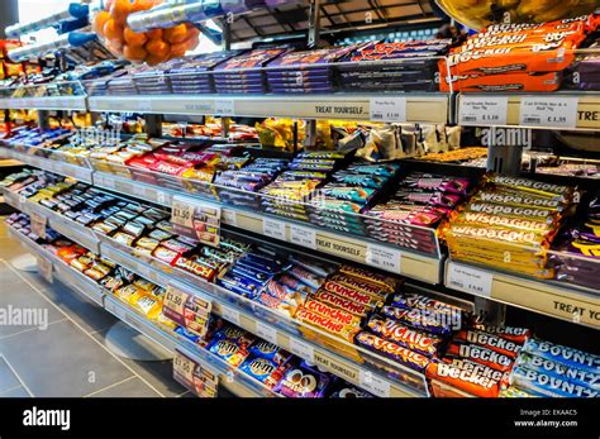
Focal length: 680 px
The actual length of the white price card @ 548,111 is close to 6.9 cm.
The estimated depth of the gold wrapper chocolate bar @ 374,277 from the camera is 124.5 cm.
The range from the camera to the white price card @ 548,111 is 84.6 cm.
